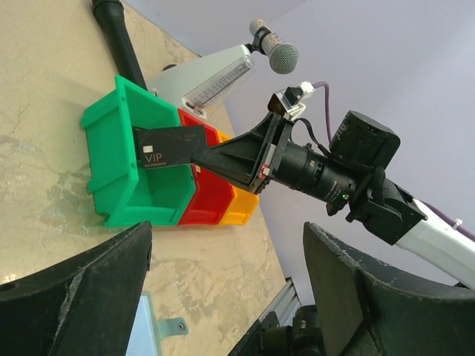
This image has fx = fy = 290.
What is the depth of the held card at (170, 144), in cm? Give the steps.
Real span ≈ 5.1 cm
Edges: (170, 127), (172, 166)
Apparent span = √((172 - 170)² + (166 - 127)²) = 39 px
Depth = focal length × real span / apparent span = 290 × 5.1 / 39 = 37.9 cm
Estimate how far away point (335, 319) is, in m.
0.100
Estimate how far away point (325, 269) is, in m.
0.110
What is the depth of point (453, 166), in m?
0.681
